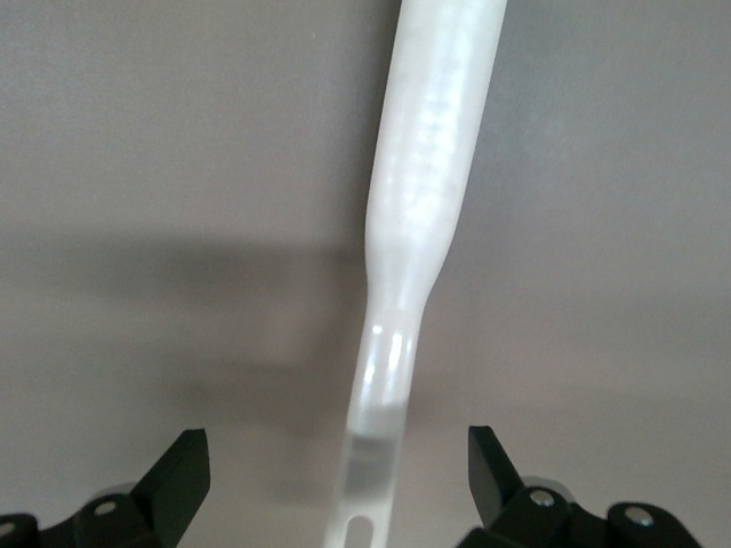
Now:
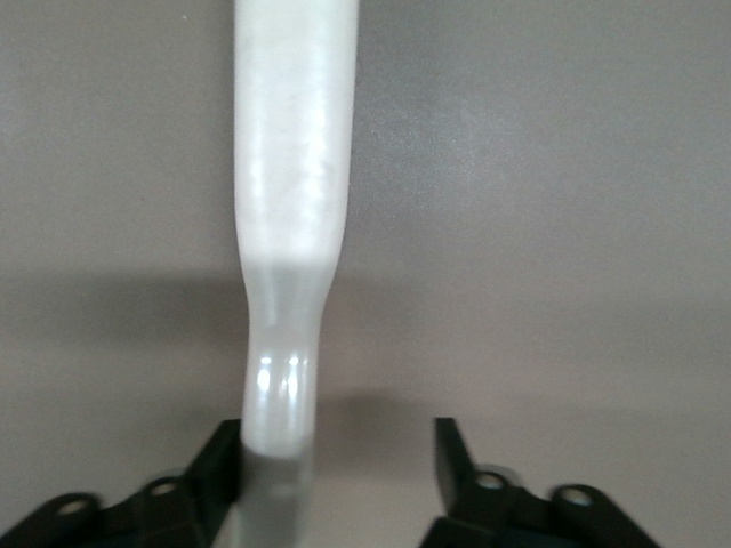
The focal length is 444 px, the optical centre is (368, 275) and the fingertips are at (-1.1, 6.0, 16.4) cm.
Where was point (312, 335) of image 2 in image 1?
[418, 318]
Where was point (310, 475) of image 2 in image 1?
[400, 439]
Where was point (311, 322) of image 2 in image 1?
[419, 307]
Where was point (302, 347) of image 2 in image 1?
[409, 329]
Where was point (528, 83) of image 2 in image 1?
[605, 108]
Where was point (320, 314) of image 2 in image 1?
[426, 300]
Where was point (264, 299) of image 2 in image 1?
[383, 283]
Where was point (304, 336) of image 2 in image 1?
[412, 319]
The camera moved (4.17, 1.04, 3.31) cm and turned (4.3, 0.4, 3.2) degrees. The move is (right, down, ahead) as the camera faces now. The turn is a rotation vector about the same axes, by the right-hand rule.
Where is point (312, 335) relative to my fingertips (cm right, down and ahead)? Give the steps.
Same point in image 1: (418, 318)
Lens distortion: small
Corrected for the turn = (418, 318) rotated by (-4.3, -0.4, -3.2) degrees = (419, 349)
Shift in x = 419 - 312 = 107 px
Pixels from centre = 419 - 368 = 51 px
Depth = (focal length * move right - pixels from centre * move ahead) / shift = (444 * 4.17 - 51 * 3.31) / 107 = (1851.48 - 168.81) / 107 = 1682.67 / 107 = 15.7 cm
Right of the camera = (x - centre x) * depth / focal length = (312 - 368) * 15.7 / 444 = -2.0 cm
Down from the camera = (y - centre y) * depth / focal length = (335 - 275) * 15.7 / 444 = 2.1 cm
Offset = (right, down, depth) - fingertips = (-2.0, 2.1, 15.7) - (-1.1, 6.0, 16.4) = (-0.9, -3.9, -0.7) cm
Between the fingers? no
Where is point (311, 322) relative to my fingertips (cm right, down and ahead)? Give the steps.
Same point in image 1: (419, 307)
Lens distortion: small
Corrected for the turn = (419, 307) rotated by (-4.3, -0.4, -3.2) degrees = (419, 338)
Shift in x = 419 - 311 = 108 px
Pixels from centre = 419 - 368 = 51 px
Depth = (focal length * move right - pixels from centre * move ahead) / shift = (444 * 4.17 - 51 * 3.31) / 108 = (1851.48 - 168.81) / 108 = 1682.67 / 108 = 15.6 cm
Right of the camera = (x - centre x) * depth / focal length = (311 - 368) * 15.6 / 444 = -2.0 cm
Down from the camera = (y - centre y) * depth / focal length = (322 - 275) * 15.6 / 444 = 1.7 cm
Offset = (right, down, depth) - fingertips = (-2.0, 1.7, 15.6) - (-1.1, 6.0, 16.4) = (-0.9, -4.3, -0.8) cm
Between the fingers? no
